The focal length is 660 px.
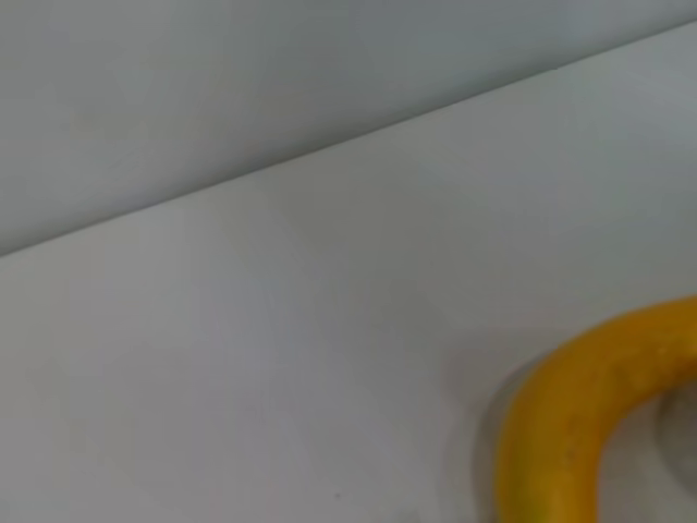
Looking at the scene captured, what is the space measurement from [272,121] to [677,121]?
0.908ft

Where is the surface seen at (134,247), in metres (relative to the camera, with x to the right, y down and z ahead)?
(-0.113, -0.009, 0.363)

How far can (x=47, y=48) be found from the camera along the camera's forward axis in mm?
297

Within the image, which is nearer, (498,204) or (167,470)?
(167,470)

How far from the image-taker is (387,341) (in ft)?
1.080

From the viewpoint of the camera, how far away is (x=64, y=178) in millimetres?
350

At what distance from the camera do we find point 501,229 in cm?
38.0

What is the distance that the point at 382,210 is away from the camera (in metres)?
0.388

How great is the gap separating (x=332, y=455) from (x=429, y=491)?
44 mm

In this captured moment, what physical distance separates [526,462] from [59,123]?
0.262 metres

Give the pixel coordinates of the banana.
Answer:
[577,426]

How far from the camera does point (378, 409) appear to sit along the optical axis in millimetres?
305

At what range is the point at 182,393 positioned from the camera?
1.006ft

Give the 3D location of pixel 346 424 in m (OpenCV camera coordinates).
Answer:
(0.003, 0.072, 0.300)

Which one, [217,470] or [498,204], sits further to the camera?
[498,204]

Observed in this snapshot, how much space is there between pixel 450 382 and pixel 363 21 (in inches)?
8.09

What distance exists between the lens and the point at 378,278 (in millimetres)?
355
